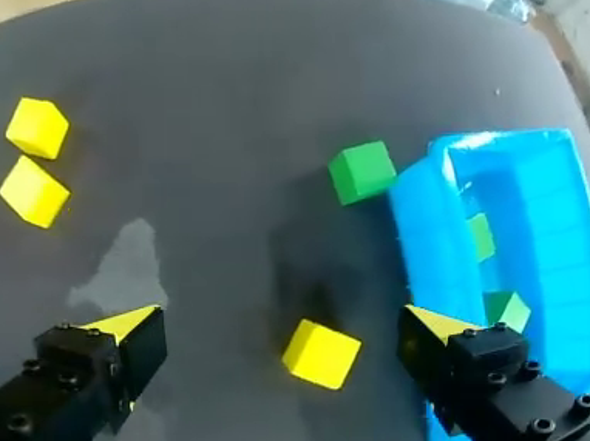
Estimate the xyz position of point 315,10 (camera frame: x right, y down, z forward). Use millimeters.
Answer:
(19, -185, 245)

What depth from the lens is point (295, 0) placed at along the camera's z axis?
9.57 inches

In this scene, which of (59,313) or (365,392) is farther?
(365,392)

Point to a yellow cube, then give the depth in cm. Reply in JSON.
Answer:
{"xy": [320, 355], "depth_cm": 16.3}

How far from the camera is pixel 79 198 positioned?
17.8 cm

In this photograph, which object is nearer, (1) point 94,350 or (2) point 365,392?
(1) point 94,350

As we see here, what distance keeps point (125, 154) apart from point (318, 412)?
0.209m

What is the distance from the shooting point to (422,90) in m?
0.251

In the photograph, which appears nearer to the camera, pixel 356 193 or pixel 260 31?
pixel 356 193

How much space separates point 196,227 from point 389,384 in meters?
0.165

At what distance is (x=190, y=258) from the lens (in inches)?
7.41

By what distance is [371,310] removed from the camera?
0.673 feet

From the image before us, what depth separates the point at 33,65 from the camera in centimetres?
18.3

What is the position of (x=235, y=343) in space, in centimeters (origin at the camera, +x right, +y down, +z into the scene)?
(-3.5, 7.4, 18.4)

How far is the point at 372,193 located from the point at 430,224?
0.040 metres

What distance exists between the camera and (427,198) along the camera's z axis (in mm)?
174

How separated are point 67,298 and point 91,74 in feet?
0.532

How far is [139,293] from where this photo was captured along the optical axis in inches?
6.98
